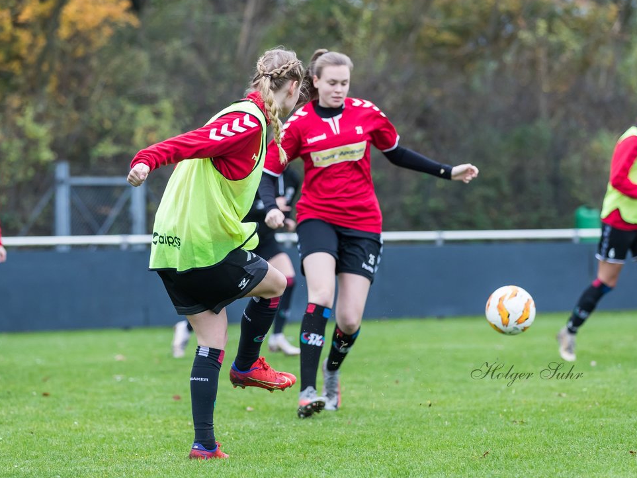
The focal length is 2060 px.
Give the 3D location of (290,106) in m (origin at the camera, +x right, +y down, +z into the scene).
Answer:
(-0.14, -0.67, 10.40)

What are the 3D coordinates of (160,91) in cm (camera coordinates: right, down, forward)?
(-326, -305, 4232)

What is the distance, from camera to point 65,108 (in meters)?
38.9

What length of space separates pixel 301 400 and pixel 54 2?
2817 centimetres

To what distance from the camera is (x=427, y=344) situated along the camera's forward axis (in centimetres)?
2124

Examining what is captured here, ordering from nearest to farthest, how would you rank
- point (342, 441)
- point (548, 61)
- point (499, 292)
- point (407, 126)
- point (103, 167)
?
1. point (342, 441)
2. point (499, 292)
3. point (103, 167)
4. point (407, 126)
5. point (548, 61)

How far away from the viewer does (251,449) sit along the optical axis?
1026 cm

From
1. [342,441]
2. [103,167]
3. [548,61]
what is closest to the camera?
[342,441]

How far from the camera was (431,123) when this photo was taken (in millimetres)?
43183

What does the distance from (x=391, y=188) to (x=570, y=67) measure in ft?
53.4

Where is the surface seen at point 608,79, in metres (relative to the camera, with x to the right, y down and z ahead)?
(7.31, -4.03, 51.87)

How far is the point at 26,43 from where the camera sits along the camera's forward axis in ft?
130

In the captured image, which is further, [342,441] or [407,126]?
[407,126]

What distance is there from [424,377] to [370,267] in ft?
11.4

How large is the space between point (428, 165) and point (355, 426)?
83.6 inches

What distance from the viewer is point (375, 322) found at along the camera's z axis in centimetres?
2748

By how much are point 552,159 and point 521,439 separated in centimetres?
2982

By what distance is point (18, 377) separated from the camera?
16672mm

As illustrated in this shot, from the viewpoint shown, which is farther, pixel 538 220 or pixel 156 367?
pixel 538 220

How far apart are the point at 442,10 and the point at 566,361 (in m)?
35.2

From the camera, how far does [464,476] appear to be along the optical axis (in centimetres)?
884

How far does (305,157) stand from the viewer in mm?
12646

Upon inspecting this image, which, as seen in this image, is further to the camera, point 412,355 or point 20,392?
point 412,355
